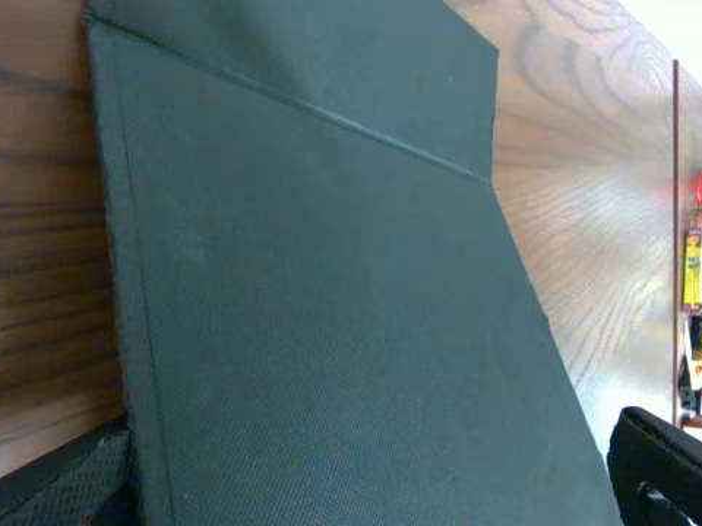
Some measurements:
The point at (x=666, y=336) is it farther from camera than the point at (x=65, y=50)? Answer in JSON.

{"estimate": true}

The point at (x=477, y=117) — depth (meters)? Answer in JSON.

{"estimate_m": 0.246}

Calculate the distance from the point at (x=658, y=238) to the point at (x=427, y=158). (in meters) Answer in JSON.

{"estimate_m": 0.553}

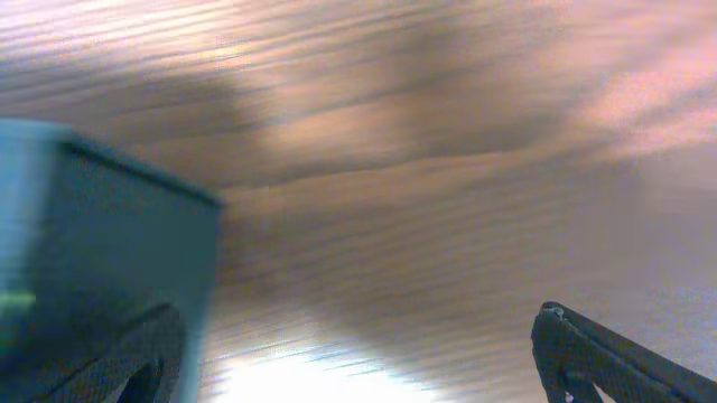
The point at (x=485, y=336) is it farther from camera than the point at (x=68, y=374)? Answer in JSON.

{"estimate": true}

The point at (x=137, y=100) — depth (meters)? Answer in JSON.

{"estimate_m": 0.161}

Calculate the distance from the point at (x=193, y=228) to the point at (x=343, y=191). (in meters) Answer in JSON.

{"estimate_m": 0.058}

